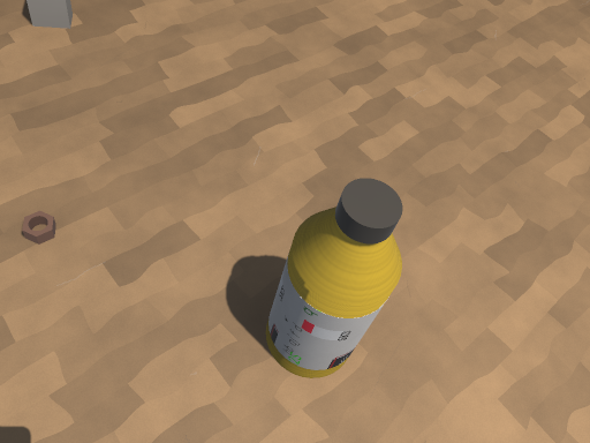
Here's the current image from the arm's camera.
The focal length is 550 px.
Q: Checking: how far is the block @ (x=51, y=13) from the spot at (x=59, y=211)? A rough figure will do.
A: The segment joining the block @ (x=51, y=13) and the spot at (x=59, y=211) has a length of 22cm.
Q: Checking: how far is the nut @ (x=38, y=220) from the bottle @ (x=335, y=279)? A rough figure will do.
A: The segment joining the nut @ (x=38, y=220) and the bottle @ (x=335, y=279) has a length of 24cm.
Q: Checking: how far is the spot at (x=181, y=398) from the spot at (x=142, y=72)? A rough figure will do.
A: The segment joining the spot at (x=181, y=398) and the spot at (x=142, y=72) has a length of 30cm.
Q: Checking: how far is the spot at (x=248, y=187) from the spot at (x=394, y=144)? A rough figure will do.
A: The segment joining the spot at (x=248, y=187) and the spot at (x=394, y=144) has a length of 15cm.
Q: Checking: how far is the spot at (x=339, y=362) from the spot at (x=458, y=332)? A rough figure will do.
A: The segment joining the spot at (x=339, y=362) and the spot at (x=458, y=332) has a length of 11cm.
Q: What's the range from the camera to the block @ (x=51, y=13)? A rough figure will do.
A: The distance between the lens and the block @ (x=51, y=13) is 51cm.
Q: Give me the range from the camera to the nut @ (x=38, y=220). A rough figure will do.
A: The camera is separated from the nut @ (x=38, y=220) by 39cm.
